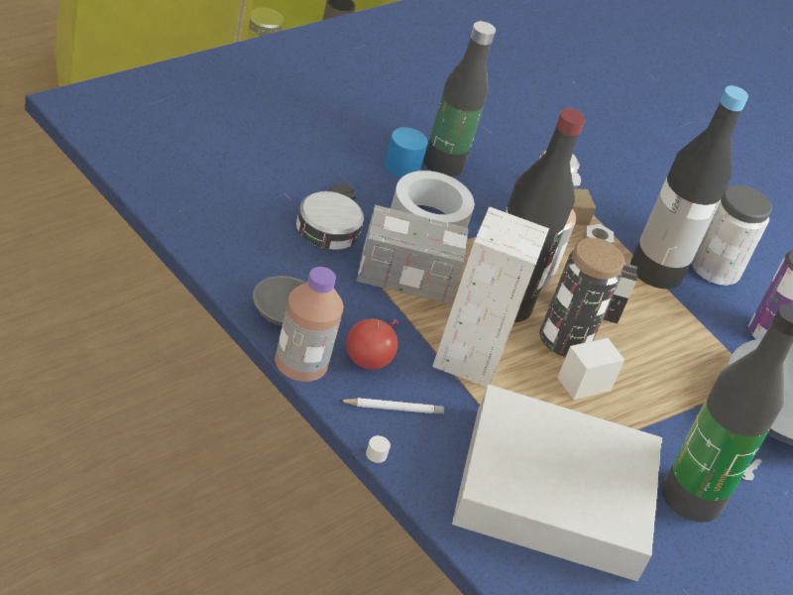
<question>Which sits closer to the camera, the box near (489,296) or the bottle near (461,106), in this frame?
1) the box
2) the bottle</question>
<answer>1) the box</answer>
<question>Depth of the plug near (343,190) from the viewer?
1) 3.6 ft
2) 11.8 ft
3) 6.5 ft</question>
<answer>3) 6.5 ft</answer>
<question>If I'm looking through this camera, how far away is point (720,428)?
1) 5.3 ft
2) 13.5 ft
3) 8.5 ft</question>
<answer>1) 5.3 ft</answer>
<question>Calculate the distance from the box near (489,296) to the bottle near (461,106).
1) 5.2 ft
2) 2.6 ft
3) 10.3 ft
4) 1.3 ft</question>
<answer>4) 1.3 ft</answer>
